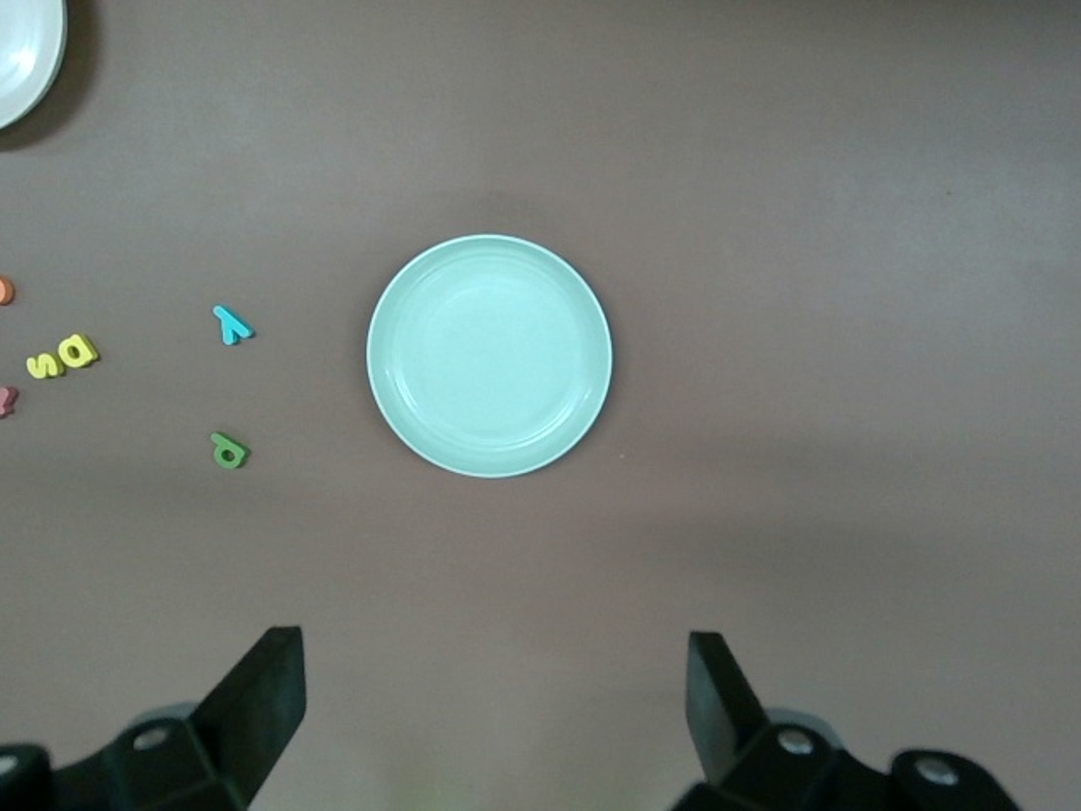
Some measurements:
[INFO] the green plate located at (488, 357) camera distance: 0.55 m
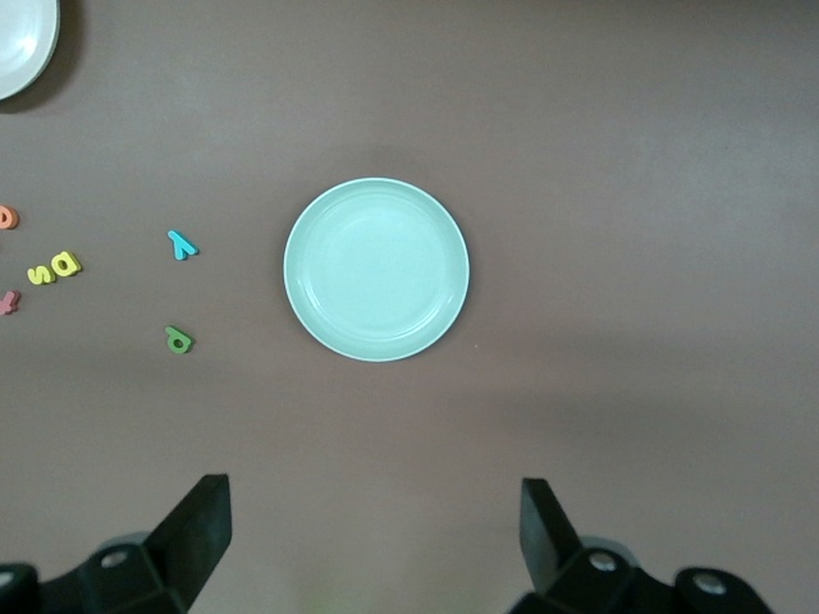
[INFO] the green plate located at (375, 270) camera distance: 0.55 m
